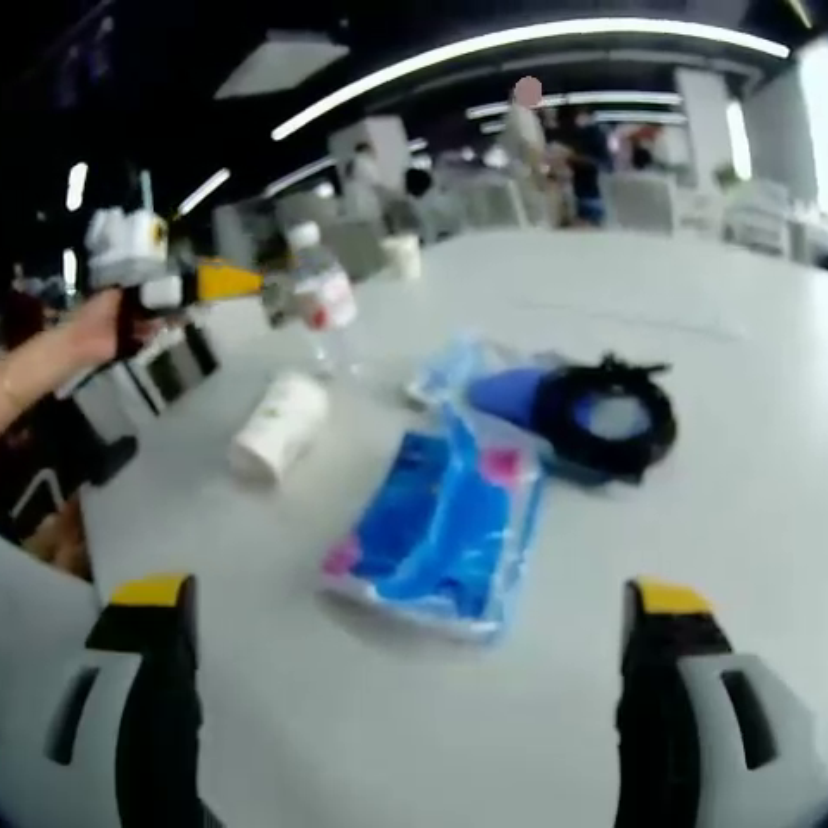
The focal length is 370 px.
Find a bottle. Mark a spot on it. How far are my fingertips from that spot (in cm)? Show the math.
Where the fingertips would meet: at (434, 568), depth ≈ 12.8 cm
Bottle: at (325, 302), depth ≈ 36.3 cm
Ahead = object depth - fingertip depth = 36.3 - 12.8 = 23.5 cm
Right of the fingertips ≈ -9.3 cm
Down from the fingertips ≈ -17.7 cm
Straight-line distance = √(ahead² + right² + down²) = √(23.5² + (-9.3)² + (-17.7)²) = 30.9 cm
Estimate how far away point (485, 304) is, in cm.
49.6
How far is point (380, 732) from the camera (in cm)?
12.5
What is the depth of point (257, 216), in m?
4.24
